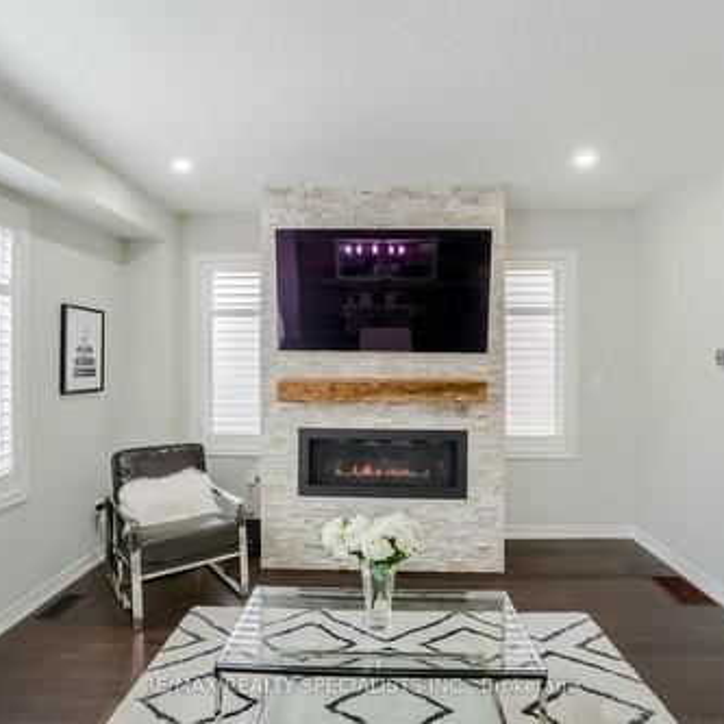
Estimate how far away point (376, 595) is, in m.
2.33
